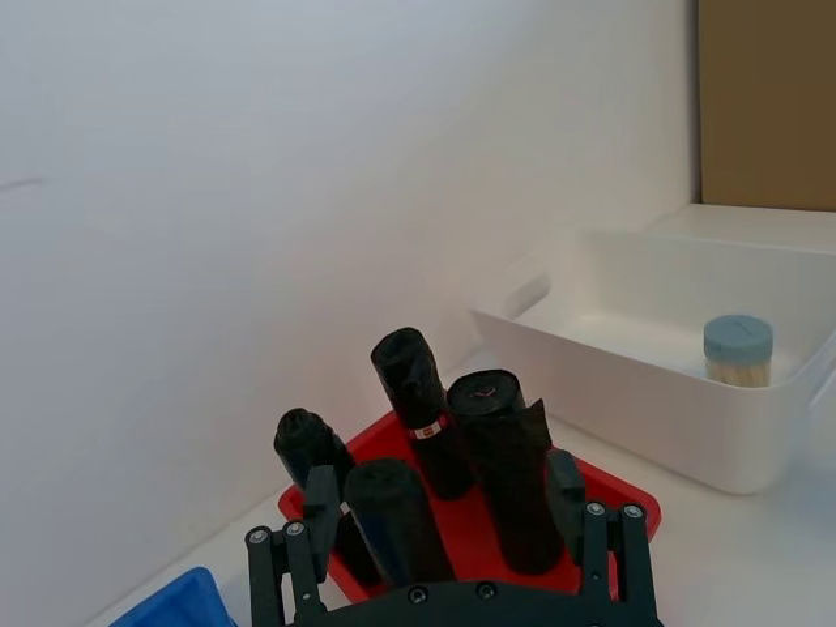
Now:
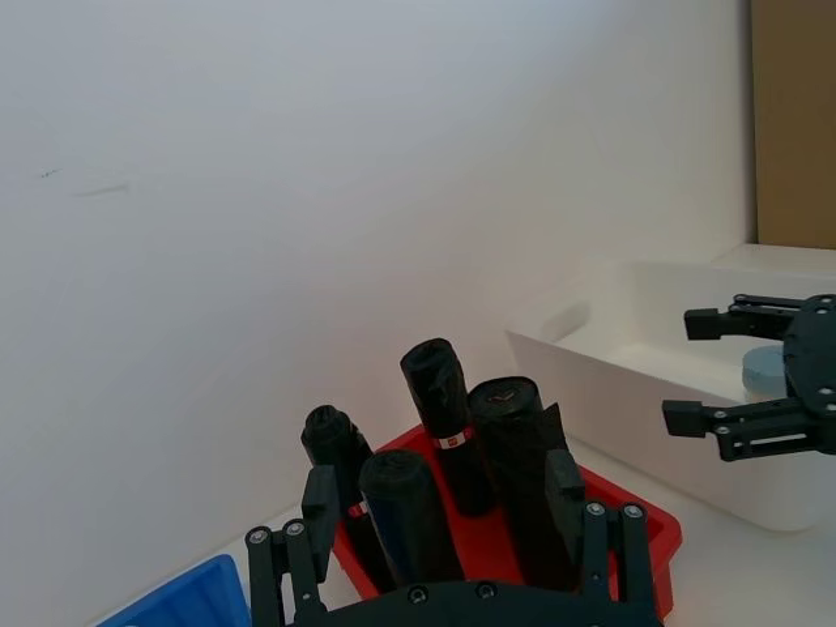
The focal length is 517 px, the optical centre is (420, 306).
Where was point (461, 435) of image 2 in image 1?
[436, 424]
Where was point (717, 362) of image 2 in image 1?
[676, 327]
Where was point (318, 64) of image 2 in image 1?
[257, 34]
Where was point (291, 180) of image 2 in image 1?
[237, 164]
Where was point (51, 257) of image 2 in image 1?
out of view
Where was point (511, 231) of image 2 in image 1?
[469, 205]
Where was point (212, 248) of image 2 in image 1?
[155, 243]
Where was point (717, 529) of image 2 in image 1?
[684, 495]
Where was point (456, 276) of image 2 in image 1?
[416, 254]
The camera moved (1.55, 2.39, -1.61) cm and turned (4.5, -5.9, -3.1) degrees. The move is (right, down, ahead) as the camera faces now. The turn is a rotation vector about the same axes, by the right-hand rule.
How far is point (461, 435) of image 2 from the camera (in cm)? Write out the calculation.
Match in image 1: (436, 424)
Lens distortion: small
Corrected for the turn = (436, 424) rotated by (-4.5, 5.9, 3.1) degrees = (483, 471)
Shift in y = 471 - 435 = 36 px
Pixels from centre = 471 - 306 = 165 px
Depth = (focal length × move down - pixels from centre × move ahead) / shift = (517 × 2.39 - 165 × (-1.61)) / 36 = (1235.63 - (-265.65)) / 36 = 1501.28 / 36 = 41.7 cm
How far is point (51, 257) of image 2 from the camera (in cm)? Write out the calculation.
Match in image 1: out of view, so can't triangulate
Depth ≈ 40.6 cm
